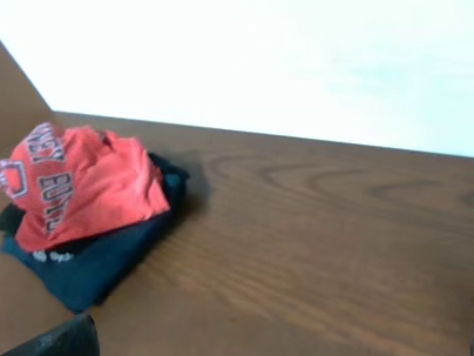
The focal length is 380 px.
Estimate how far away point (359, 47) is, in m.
0.539
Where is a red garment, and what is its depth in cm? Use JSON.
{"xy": [79, 176], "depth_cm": 56.2}
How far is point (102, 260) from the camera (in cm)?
53.2
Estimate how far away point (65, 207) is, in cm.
53.9
